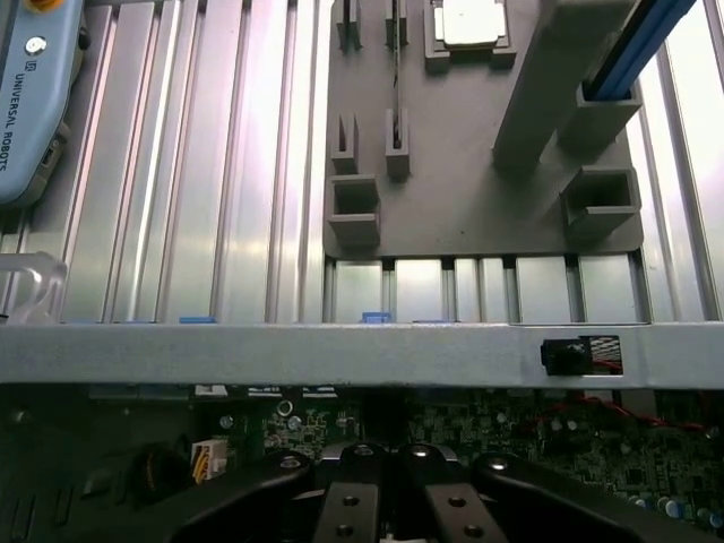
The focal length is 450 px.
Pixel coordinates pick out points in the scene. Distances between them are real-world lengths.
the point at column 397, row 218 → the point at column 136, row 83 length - 24.7cm.
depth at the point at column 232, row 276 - 31.0cm.
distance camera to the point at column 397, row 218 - 30.4cm.
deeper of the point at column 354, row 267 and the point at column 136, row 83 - The point at column 136, row 83.
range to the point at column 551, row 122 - 25.3cm.
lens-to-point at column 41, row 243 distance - 32.6cm.
